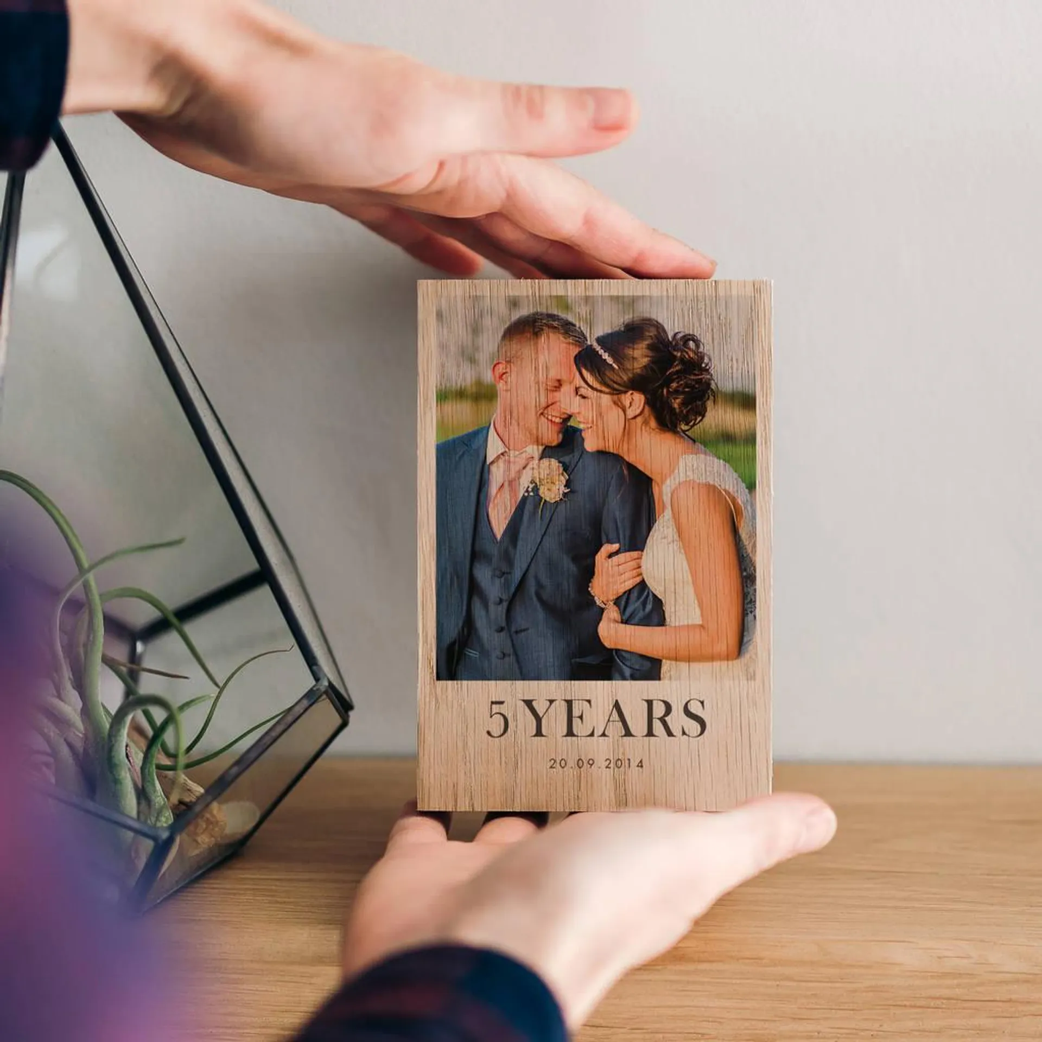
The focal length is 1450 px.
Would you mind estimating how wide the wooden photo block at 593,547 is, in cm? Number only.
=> 9.8
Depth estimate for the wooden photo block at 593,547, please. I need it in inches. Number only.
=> 16.2
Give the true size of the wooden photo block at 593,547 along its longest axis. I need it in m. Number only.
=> 0.150
